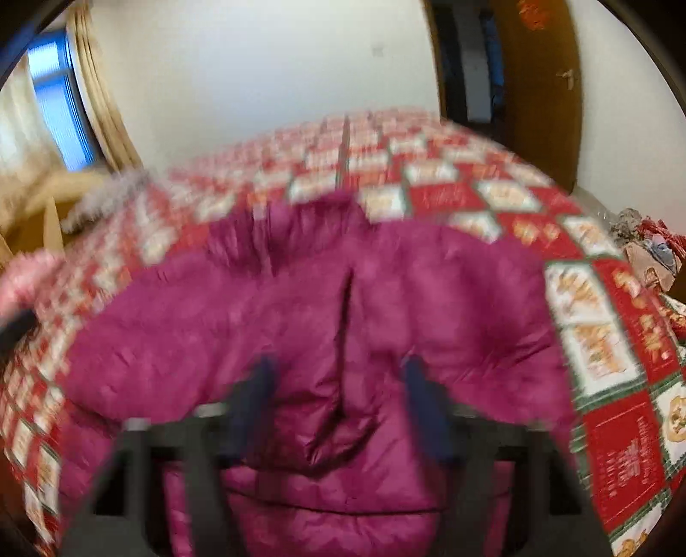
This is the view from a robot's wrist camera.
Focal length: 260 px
the spot at pixel (338, 89) z-depth:
62.0 inches
the spot at pixel (473, 396) depth:
4.7 inches
depth at the jacket at pixel (326, 326):
7.3 inches
camera range to the spot at pixel (359, 366):
6.2 inches
distance camera to the spot at pixel (437, 232):
8.9 inches
the spot at pixel (300, 85) vs the spot at pixel (554, 296) depth delta:
53.5 inches
direct distance the jacket at pixel (326, 326)–the spot at pixel (359, 366):
1.6 inches
the spot at pixel (437, 232) to the spot at pixel (554, 296) dist:
5.0 inches
